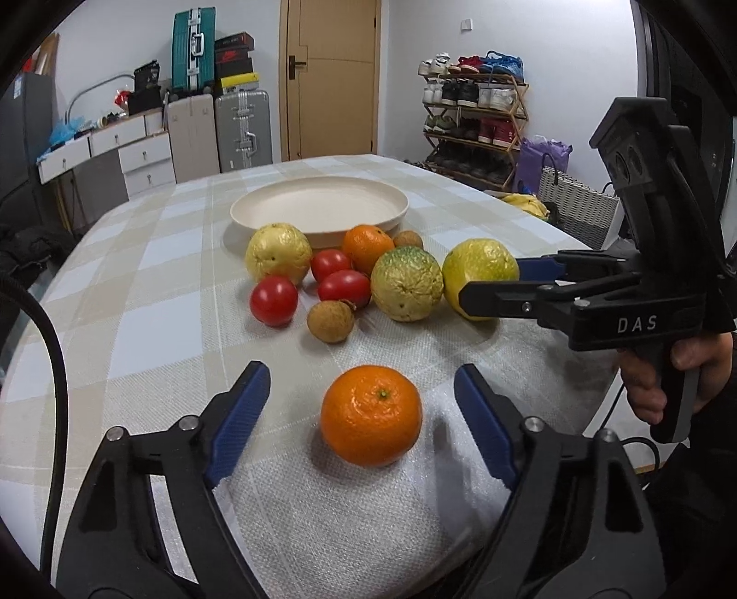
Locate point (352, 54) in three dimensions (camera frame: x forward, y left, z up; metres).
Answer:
(2.079, 0.091, 2.313)

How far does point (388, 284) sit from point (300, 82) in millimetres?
2713

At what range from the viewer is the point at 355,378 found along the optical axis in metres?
0.12

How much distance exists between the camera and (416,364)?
6.97 inches

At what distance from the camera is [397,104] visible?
242.5cm

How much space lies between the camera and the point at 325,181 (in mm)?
439

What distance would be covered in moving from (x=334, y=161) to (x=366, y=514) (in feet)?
2.49

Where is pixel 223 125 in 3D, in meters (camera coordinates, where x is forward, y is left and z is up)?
(1.484, 0.914, 1.085)

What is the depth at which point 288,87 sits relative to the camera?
2.02m

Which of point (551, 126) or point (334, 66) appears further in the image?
point (334, 66)

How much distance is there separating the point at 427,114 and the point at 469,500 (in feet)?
8.91

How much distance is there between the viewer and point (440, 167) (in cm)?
193.8

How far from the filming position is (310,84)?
209.7cm

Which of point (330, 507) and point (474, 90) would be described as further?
point (474, 90)

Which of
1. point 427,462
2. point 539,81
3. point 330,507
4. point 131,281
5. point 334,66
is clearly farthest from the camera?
point 334,66

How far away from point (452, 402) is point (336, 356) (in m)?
0.08

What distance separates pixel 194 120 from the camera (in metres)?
1.35

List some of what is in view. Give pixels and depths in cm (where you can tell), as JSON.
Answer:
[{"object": "checked-cloth worktop", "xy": [138, 332], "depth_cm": 18.4}, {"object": "small round orange mandarin", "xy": [371, 415], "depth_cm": 10.8}, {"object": "shallow round cream plate", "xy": [258, 221]}]
